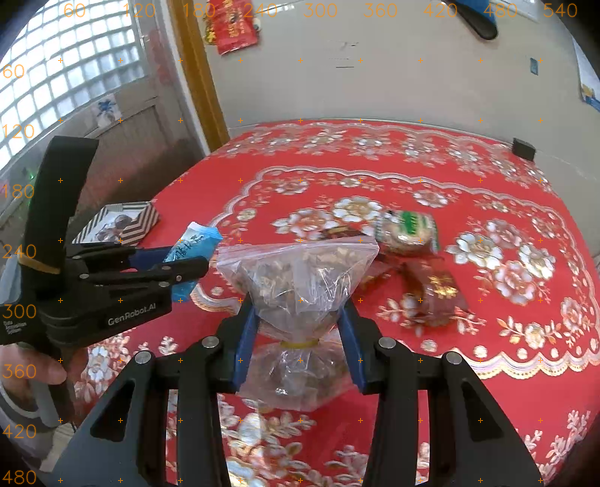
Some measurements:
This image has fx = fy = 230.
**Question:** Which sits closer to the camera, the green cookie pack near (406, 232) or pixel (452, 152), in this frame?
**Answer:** green cookie pack near (406, 232)

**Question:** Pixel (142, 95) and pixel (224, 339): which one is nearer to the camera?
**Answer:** pixel (224, 339)

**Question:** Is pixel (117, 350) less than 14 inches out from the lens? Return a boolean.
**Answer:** true

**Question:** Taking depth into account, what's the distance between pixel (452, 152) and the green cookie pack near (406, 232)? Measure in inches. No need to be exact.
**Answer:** 12

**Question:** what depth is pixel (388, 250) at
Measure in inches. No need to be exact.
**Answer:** 9

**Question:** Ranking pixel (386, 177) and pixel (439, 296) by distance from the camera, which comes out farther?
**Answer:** pixel (386, 177)

